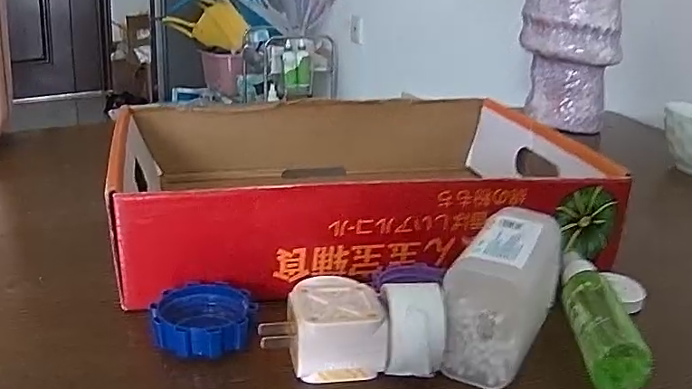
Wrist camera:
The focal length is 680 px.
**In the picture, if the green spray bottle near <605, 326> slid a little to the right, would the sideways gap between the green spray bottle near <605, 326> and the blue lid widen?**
yes

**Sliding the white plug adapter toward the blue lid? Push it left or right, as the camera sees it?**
left

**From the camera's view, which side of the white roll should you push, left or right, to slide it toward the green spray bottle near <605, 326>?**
left

